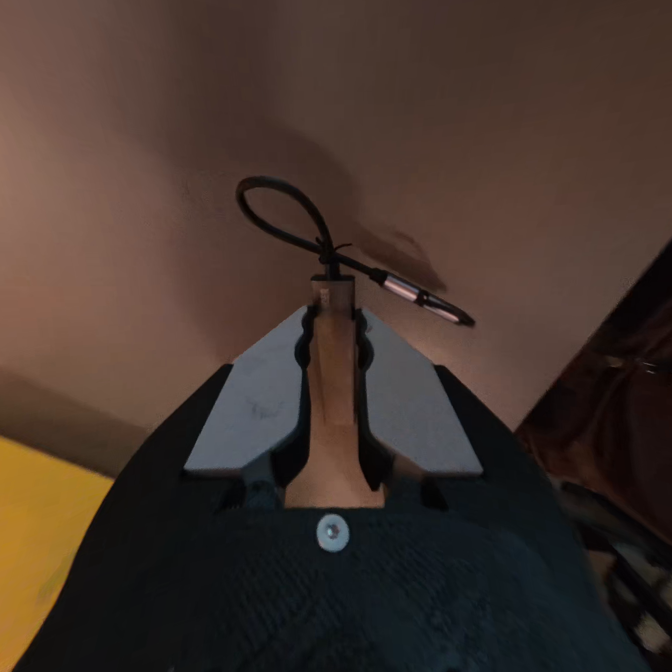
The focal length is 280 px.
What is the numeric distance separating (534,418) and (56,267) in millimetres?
478

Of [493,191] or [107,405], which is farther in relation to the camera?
[107,405]

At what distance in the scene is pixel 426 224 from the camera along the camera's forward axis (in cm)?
16.4

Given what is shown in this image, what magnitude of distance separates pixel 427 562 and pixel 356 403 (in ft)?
0.42

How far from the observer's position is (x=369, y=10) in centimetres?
13.3

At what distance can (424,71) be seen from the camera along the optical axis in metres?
0.14

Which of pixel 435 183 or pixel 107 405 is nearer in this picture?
pixel 435 183

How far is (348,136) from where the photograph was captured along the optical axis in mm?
149

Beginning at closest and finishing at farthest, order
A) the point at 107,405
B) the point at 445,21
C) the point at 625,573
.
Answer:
1. the point at 445,21
2. the point at 107,405
3. the point at 625,573

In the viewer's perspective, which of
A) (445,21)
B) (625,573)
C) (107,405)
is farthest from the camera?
(625,573)

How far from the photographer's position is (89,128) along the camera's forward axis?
0.14 m

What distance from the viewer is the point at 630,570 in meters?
1.05

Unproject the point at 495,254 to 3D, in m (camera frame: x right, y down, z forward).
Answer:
(0.097, -0.049, 0.171)

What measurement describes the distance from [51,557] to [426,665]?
21.0cm

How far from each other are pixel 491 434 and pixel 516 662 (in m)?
0.04

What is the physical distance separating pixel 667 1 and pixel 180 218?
0.874ft

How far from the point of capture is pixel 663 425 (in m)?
0.24

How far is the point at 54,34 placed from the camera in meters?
0.13

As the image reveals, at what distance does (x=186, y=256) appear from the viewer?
16.4 centimetres

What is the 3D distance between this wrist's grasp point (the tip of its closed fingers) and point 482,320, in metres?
0.10

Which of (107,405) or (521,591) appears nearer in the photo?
(521,591)

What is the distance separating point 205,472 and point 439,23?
21.0 centimetres

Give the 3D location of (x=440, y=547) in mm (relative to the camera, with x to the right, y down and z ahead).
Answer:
(18, 36, 48)

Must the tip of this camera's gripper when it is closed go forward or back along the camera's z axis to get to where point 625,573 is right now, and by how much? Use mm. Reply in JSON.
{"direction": "forward", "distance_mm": 909}

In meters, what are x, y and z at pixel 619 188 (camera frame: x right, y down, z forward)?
(0.163, -0.084, 0.162)

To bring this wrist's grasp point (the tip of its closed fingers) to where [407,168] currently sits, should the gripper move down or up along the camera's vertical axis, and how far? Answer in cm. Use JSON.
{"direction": "up", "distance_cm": 7.7}

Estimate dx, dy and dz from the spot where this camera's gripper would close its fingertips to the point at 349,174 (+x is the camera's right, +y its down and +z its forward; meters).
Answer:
(0.008, -0.074, 0.002)
